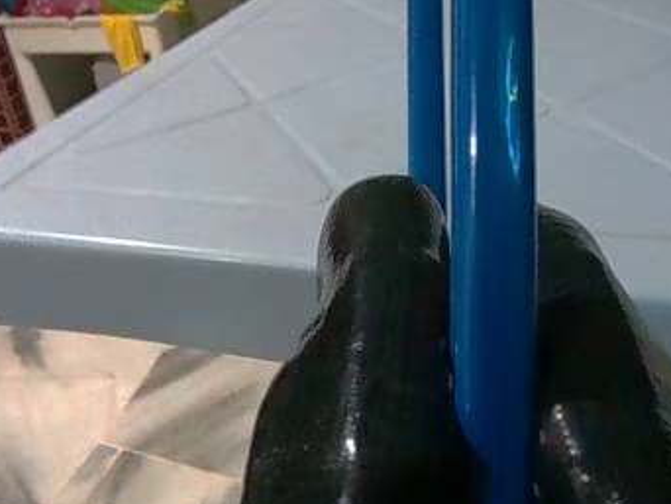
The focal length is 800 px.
the spot at pixel (x=668, y=163) camera range (cm) ... 29.6
nearest to cam (the blue bar at pixel (x=495, y=163)|the spot at pixel (x=340, y=118)) ... blue bar at pixel (x=495, y=163)
farther item, the spot at pixel (x=581, y=406) vs the spot at pixel (x=167, y=465) ... spot at pixel (x=167, y=465)
